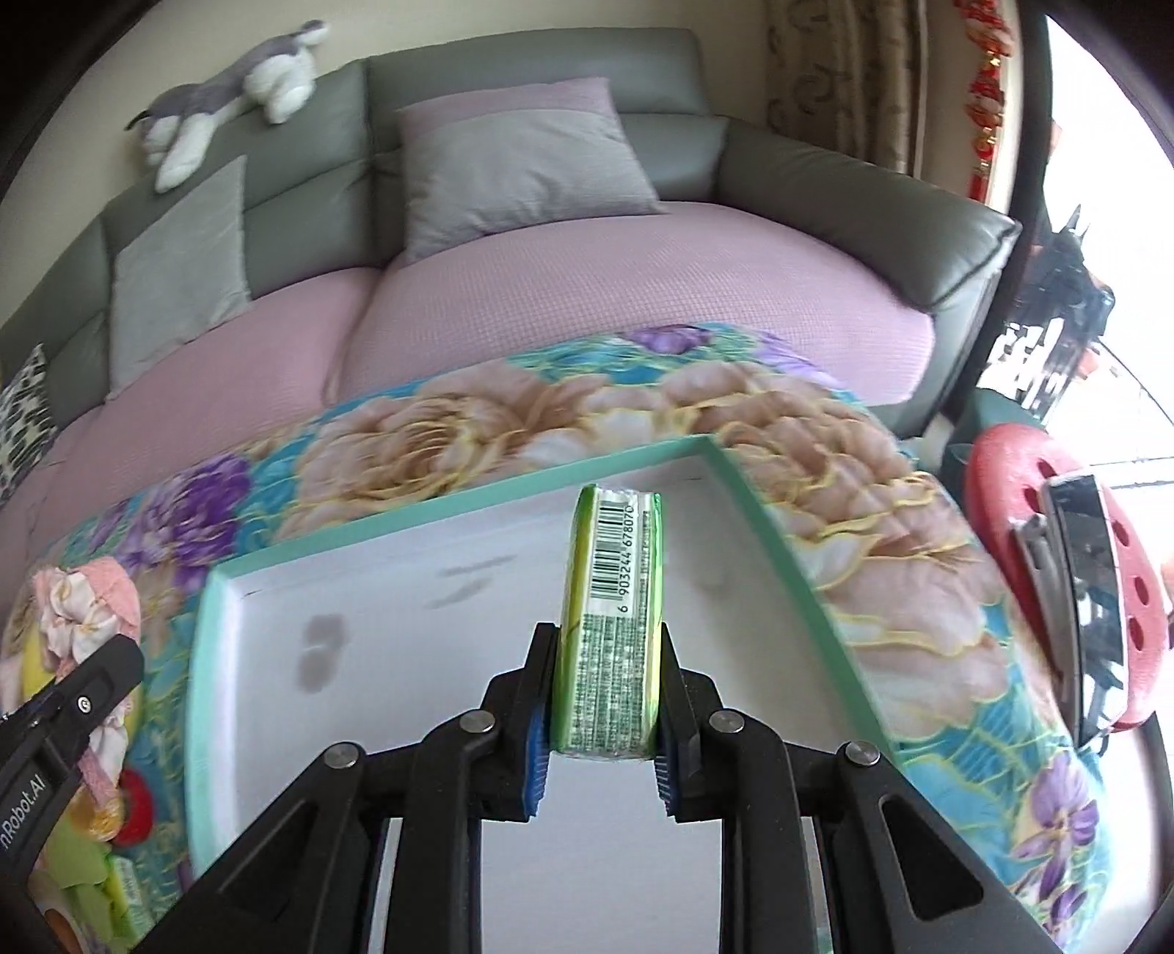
Input: Quick one: is the green barcoded packet under 40 millimeters wide? (Y/N)
Output: Y.
Input: what is distance of the pink fabric at [540, 286] to the camera
Output: 429 millimeters.
Input: between the tray and the green barcoded packet which is further from camera
Output: The tray.
